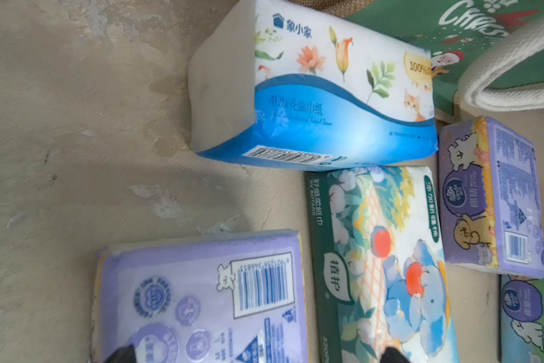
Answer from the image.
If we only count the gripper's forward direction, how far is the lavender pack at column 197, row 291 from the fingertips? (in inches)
1.3

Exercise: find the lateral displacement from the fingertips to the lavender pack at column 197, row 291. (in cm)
left by 2.8

